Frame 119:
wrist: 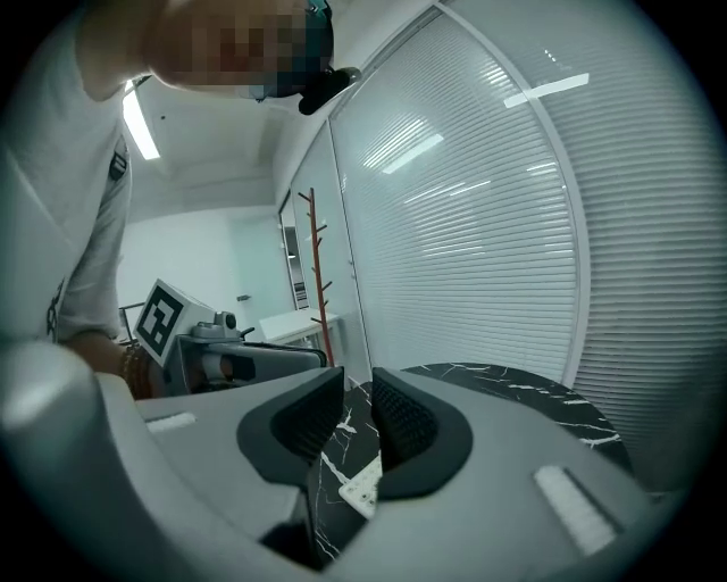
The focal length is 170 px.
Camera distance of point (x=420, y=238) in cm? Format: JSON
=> {"answer_cm": 70.1}
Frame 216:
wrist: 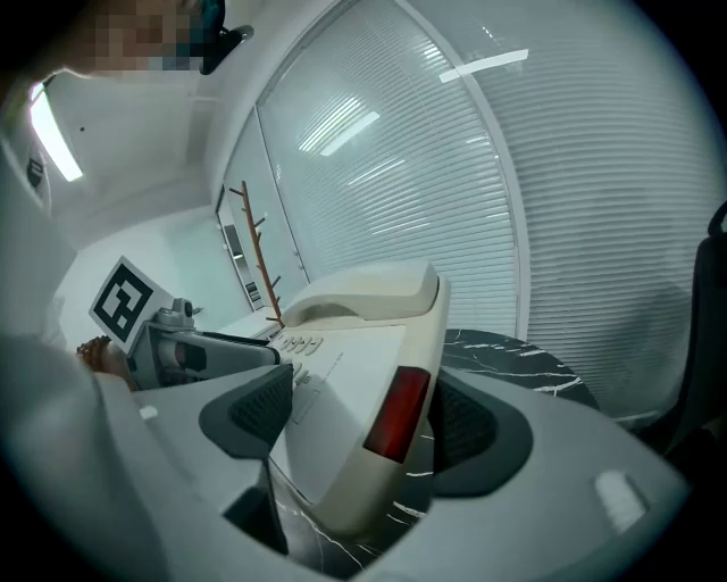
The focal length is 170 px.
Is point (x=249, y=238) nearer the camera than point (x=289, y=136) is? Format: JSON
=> {"answer": false}
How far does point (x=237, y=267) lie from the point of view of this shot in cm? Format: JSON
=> {"answer_cm": 234.9}
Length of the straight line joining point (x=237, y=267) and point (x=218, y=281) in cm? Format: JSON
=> {"answer_cm": 36.6}
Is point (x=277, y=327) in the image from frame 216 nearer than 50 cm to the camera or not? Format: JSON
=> {"answer": false}
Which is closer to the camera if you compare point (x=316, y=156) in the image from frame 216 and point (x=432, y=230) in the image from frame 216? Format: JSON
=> {"answer": "point (x=432, y=230) in the image from frame 216"}
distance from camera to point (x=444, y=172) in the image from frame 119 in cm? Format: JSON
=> {"answer_cm": 54.3}
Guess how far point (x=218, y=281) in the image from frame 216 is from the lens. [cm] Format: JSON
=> {"answer_cm": 214.5}
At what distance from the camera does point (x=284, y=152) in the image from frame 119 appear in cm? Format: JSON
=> {"answer_cm": 184.0}
